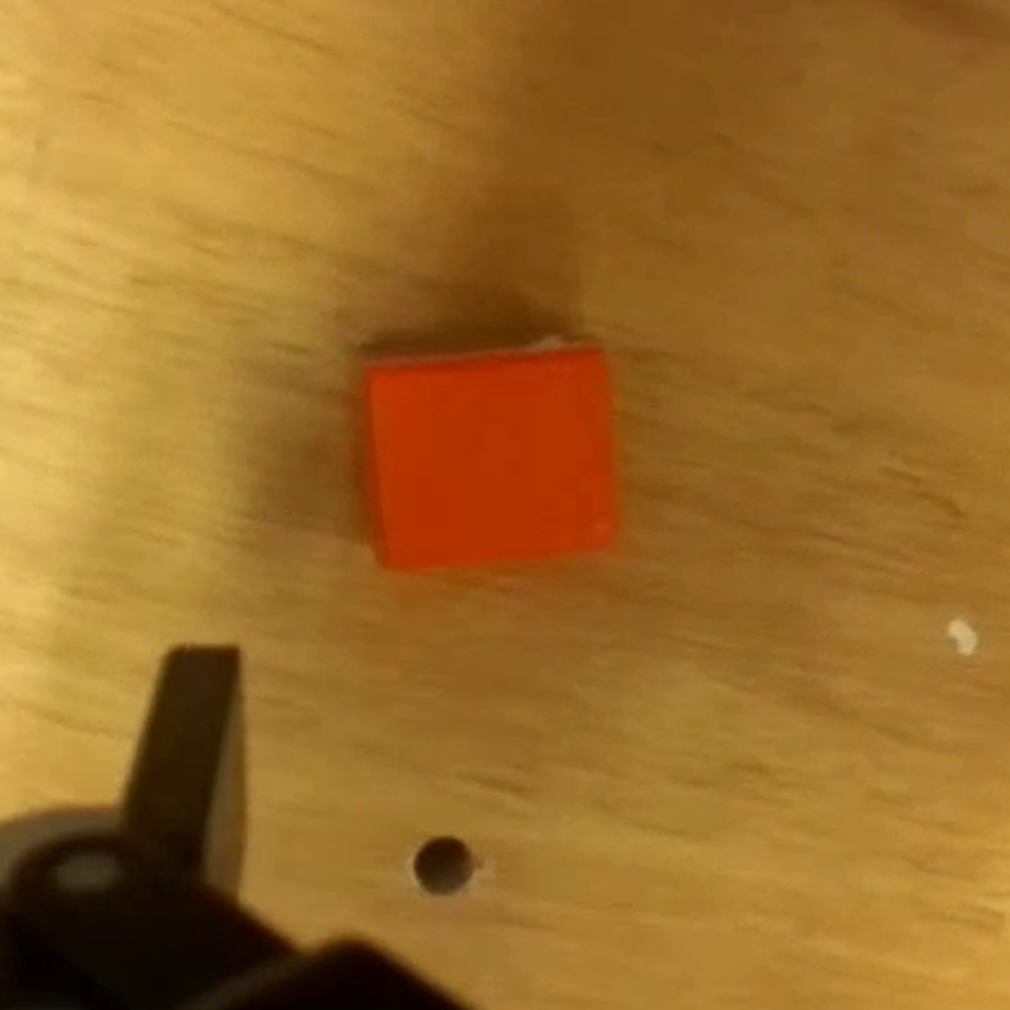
(1) please estimate depth for the flatter red-orange block
Solution: Estimated at 0.215 metres.
(2) Measure the width of the flatter red-orange block from the image.
Solution: I'd put it at 0.033 metres.
